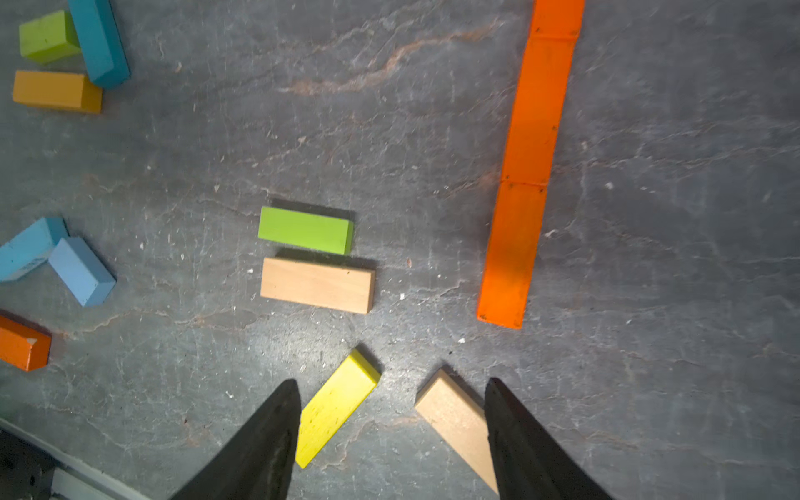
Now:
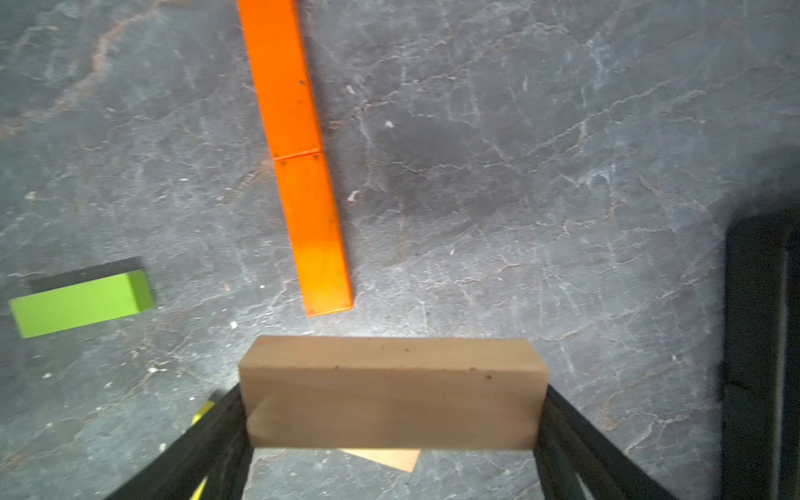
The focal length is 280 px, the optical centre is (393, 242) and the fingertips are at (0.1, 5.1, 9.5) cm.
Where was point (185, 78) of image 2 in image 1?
[449, 94]
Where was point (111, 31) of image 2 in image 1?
[410, 45]
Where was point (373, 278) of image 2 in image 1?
[540, 312]
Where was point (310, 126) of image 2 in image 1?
[547, 164]
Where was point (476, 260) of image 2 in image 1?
[651, 339]
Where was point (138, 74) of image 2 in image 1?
[415, 81]
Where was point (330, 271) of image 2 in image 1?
[513, 289]
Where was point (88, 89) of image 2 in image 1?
[375, 80]
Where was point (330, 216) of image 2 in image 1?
[533, 243]
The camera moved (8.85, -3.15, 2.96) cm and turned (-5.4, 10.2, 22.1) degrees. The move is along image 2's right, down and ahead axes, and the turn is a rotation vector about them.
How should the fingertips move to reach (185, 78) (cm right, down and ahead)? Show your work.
In image 1: (449, 94)
Lens distortion: small
Without the rotation = (449, 94) rotated by (5.4, -10.2, -22.1) degrees = (333, 58)
Disparity in x = 333 − 185 = 148 px
Pixels from centre = 333 − 393 = -60 px
Depth = (focal length × move right − pixels from centre × move ahead) ÷ disparity = (280 × 8.85 − (-60) × 2.96) ÷ 148 = (2478 − (-177.6)) ÷ 148 = 2655.6 ÷ 148 = 17.9 cm
Right of the camera ≈ -13.3 cm
Down from the camera ≈ -9.7 cm
Offset = (right, down, depth) − fingertips = (-13.3, -9.7, 17.9) − (0.1, 5.1, 9.5) = (-13.4, -14.8, 8.4) cm
Is that point where the fingertips would close? no
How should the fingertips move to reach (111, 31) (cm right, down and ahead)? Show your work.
In image 1: (410, 45)
Lens distortion: small
Without the rotation = (410, 45) rotated by (5.4, -10.2, -22.1) degrees = (271, 15)
Disparity in x = 271 − 111 = 160 px
Pixels from centre = 271 − 393 = -122 px
Depth = (focal length × move right − pixels from centre × move ahead) ÷ disparity = (280 × 8.85 − (-122) × 2.96) ÷ 160 = (2478 − (-361.12)) ÷ 160 = 2839.12 ÷ 160 = 17.7 cm
Right of the camera ≈ -17.9 cm
Down from the camera ≈ -12.5 cm
Offset = (right, down, depth) − fingertips = (-17.9, -12.5, 17.7) − (0.1, 5.1, 9.5) = (-18.0, -17.6, 8.2) cm
Is that point where the fingertips would close? no
